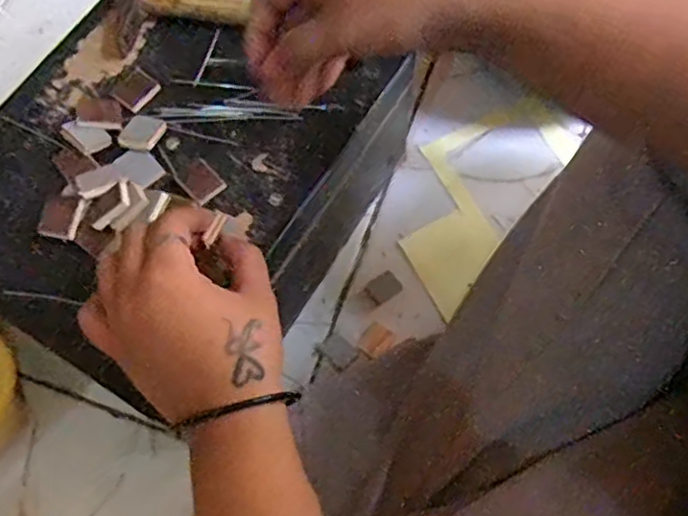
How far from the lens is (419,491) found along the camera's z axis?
377 mm

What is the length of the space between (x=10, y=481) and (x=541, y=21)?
45.3 cm

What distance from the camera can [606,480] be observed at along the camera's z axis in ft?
1.20

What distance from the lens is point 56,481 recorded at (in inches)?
18.21

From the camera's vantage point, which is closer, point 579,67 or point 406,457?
point 579,67

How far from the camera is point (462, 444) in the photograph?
0.39 m

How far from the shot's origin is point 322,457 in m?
0.41

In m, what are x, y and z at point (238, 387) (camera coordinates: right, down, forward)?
(-0.047, 0.058, 0.287)

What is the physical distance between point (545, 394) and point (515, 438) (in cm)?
3.2

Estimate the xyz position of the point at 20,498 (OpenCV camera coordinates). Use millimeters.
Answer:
(-229, 170, 459)

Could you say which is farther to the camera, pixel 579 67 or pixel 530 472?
pixel 530 472

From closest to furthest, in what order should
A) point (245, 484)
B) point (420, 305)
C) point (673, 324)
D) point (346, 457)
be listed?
point (245, 484)
point (673, 324)
point (346, 457)
point (420, 305)

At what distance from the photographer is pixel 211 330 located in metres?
0.29

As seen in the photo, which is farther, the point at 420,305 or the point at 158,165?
the point at 420,305

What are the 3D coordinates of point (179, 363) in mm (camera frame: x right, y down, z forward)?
(-75, 48, 294)

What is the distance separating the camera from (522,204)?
0.53 metres

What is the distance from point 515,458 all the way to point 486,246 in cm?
18.6

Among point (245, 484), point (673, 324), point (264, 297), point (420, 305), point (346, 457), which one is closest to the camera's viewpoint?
point (245, 484)

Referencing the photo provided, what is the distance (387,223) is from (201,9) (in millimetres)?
212

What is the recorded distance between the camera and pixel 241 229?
1.237 ft

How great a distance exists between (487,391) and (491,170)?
0.21m

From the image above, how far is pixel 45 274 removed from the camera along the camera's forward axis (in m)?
0.37

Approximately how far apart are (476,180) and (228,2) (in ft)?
0.79
